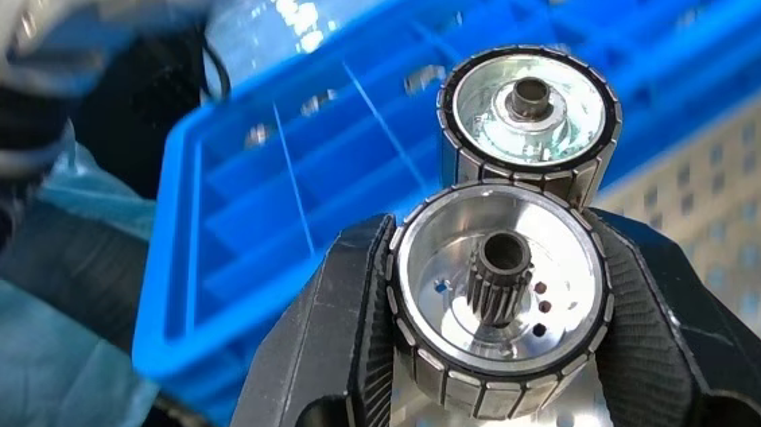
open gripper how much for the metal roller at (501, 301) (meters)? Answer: 0.03
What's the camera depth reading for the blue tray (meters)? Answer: 0.29
